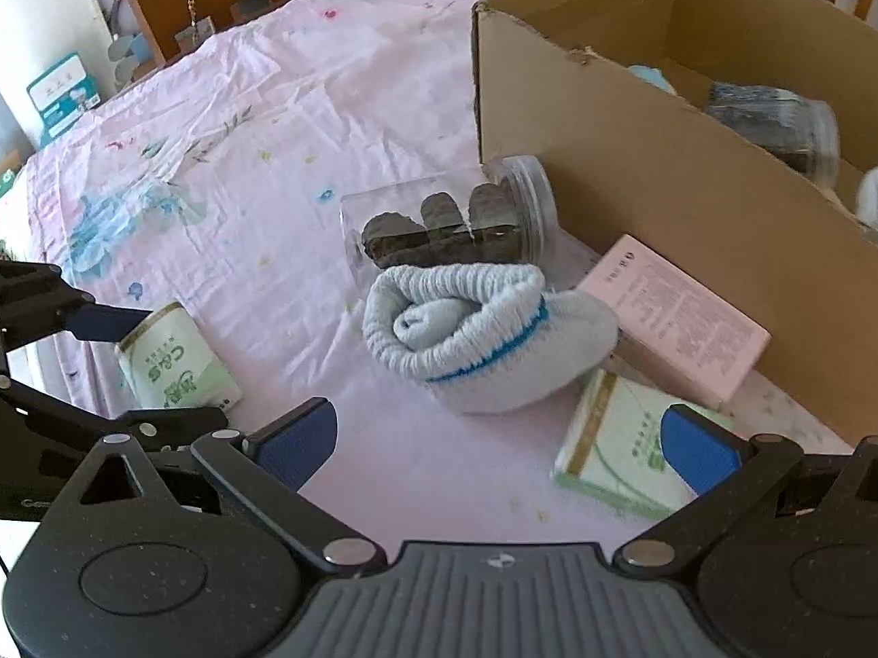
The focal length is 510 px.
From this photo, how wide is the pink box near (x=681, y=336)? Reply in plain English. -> Somewhere near 4.4 cm.
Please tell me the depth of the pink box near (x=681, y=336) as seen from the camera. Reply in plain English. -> 19.4 cm, roughly.
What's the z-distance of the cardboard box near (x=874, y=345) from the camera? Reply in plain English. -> Close to 14.9 cm.
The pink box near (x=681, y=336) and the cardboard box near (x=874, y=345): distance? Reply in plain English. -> The distance is about 8.0 cm.
